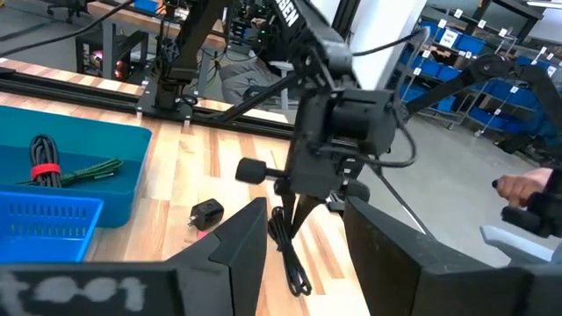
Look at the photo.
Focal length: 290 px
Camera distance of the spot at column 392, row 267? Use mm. 70
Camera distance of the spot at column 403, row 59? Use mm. 4865
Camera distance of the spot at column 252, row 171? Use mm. 379
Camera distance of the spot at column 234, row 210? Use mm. 491
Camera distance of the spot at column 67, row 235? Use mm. 347
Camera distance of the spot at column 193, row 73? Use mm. 645
